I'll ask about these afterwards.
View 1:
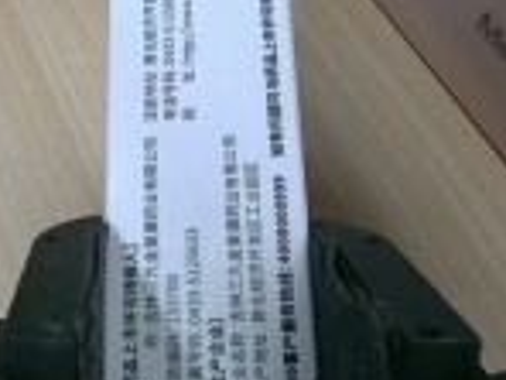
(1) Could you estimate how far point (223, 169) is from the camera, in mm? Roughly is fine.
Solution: approx. 92 mm
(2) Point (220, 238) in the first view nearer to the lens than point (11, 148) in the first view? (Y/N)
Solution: Y
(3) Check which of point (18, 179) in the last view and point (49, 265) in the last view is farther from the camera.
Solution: point (18, 179) in the last view
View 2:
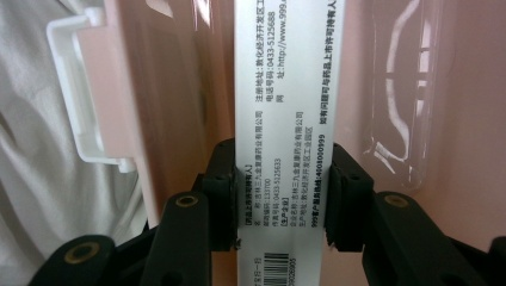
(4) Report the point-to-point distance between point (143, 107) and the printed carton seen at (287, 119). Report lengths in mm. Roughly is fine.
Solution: approx. 41 mm
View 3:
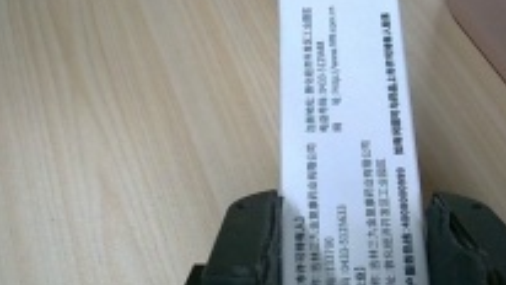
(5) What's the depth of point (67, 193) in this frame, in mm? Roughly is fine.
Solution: approx. 220 mm
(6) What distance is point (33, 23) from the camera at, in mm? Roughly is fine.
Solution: approx. 260 mm
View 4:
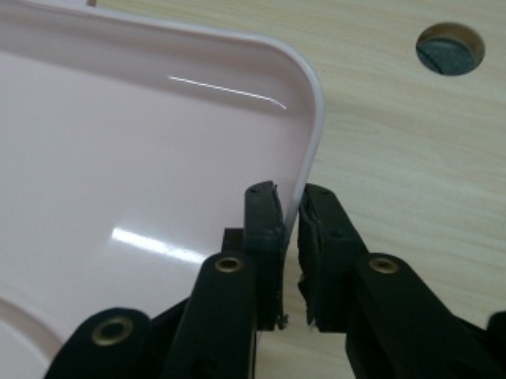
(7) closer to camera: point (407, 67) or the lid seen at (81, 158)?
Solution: the lid seen at (81, 158)
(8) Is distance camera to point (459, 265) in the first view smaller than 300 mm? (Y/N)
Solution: Y
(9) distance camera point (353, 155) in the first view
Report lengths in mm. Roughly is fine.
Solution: approx. 213 mm
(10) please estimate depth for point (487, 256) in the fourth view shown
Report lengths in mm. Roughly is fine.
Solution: approx. 219 mm
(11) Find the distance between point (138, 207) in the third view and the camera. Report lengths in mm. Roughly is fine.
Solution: approx. 213 mm
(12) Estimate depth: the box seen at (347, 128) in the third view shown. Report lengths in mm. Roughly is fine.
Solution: approx. 95 mm
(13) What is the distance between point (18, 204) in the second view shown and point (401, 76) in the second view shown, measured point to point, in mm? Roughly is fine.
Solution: approx. 281 mm
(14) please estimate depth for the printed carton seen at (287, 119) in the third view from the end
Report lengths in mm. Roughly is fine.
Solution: approx. 79 mm
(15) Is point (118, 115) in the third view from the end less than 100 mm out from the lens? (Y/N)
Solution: Y
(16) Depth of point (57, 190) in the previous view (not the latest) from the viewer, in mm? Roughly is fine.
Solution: approx. 221 mm
